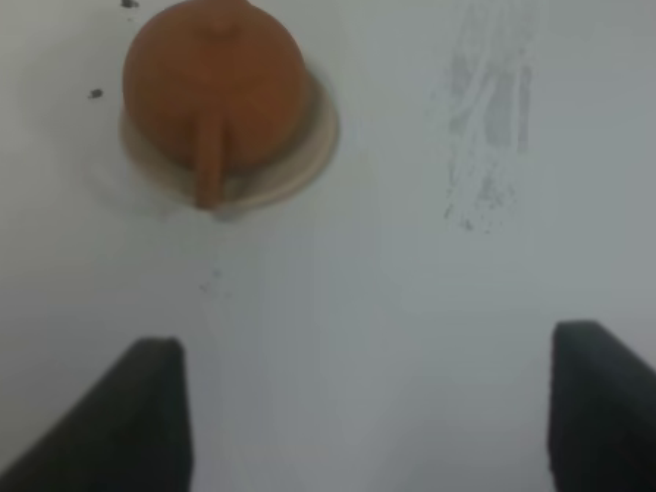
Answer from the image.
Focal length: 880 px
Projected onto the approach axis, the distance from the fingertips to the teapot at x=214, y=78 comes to 27.9 cm.
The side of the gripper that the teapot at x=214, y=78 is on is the left.
